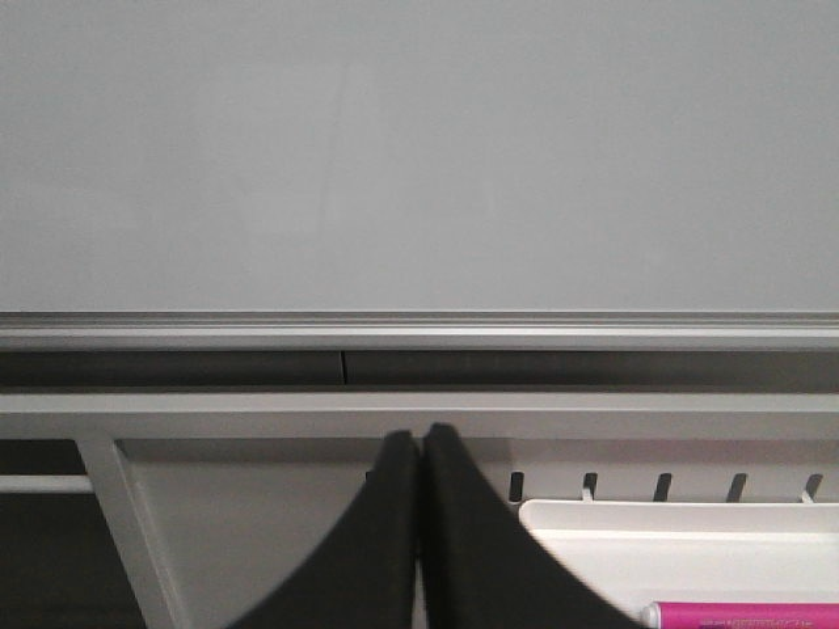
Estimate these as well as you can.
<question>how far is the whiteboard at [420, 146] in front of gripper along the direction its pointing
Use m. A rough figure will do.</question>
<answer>0.17 metres more.</answer>
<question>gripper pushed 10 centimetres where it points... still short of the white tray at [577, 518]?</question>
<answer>yes</answer>
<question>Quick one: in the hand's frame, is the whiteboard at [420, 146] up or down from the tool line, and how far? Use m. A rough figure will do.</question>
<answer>Shift 0.04 metres up.</answer>
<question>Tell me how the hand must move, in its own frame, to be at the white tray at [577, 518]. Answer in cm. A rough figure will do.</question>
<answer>Move the gripper 9 centimetres to the right, 17 centimetres down and 20 centimetres forward.</answer>
